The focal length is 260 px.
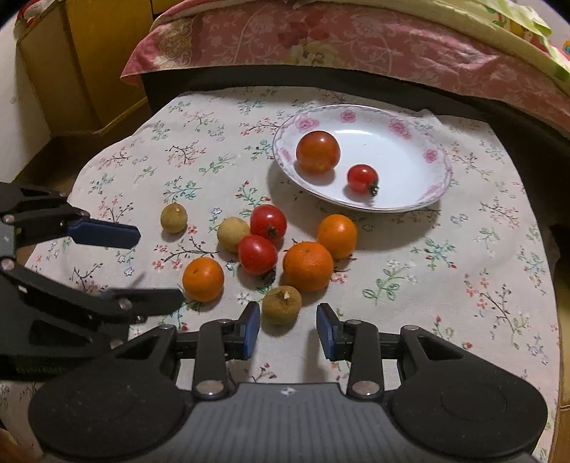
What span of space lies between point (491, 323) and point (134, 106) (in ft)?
3.578

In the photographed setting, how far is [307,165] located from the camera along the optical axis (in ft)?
0.800

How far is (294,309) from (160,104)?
1.721 ft

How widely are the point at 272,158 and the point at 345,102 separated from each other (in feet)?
0.581

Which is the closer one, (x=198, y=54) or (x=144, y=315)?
(x=144, y=315)

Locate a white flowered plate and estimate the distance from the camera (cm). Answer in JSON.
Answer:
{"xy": [356, 108], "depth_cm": 29.0}

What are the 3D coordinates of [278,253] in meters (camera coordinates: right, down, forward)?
(-0.006, 0.004, 0.215)

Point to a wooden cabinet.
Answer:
(82, 64)

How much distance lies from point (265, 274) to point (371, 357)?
0.434 feet

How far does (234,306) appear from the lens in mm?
190

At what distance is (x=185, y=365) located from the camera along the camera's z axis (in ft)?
0.525

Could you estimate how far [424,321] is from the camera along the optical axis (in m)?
0.173

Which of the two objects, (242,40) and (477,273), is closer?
(477,273)

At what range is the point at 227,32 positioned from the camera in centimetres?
32.9

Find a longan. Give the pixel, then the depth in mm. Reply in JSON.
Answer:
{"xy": [281, 305], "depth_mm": 167}

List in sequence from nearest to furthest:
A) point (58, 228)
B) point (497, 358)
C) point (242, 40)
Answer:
point (58, 228) < point (497, 358) < point (242, 40)

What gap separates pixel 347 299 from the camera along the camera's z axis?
18.7 cm

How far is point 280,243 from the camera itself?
22.0 cm

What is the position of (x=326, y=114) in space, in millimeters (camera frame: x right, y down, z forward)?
(49, -162, 290)

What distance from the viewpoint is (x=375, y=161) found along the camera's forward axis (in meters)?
0.267
